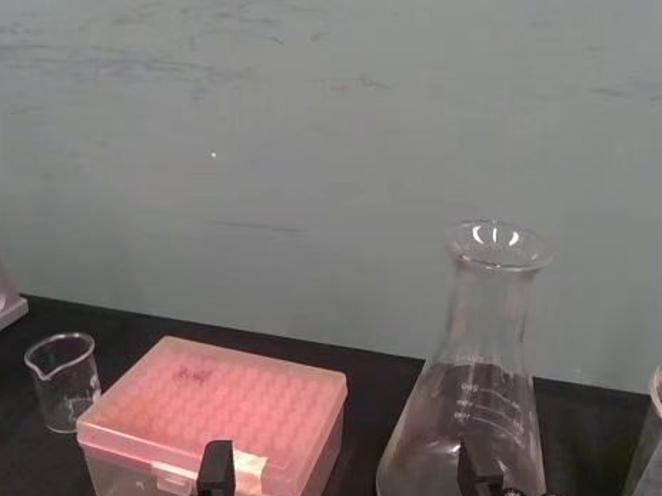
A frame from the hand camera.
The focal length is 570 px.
From the lens, the spot at <136, 463> is about 26.0 cm away.
The range from the camera to the spot at <371, 483> is 30.2 cm.
The distance between the lens and the spot at <341, 400> is 29.4 cm.
The spot at <226, 299> is at a depth of 76.0 cm.
The distance from the camera to the spot at <558, 446> is 33.2 cm.
